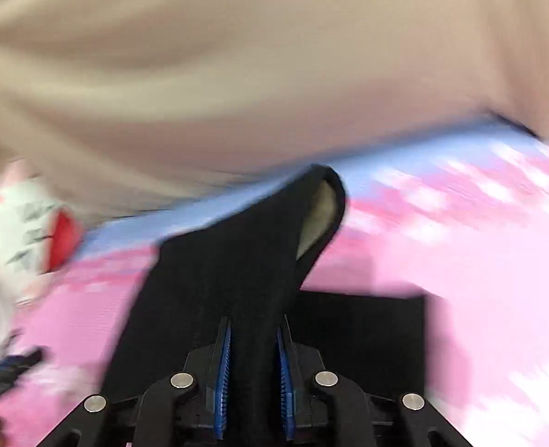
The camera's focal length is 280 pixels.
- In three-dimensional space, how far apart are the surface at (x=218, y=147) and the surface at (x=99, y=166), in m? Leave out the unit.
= 0.279
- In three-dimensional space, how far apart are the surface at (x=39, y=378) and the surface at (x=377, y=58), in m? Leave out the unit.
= 0.729
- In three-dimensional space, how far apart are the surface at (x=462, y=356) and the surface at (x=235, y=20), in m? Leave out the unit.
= 0.385
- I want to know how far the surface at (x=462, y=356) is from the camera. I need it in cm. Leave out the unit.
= 17.1
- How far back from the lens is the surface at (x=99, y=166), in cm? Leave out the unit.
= 49.2
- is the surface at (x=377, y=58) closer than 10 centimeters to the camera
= nope
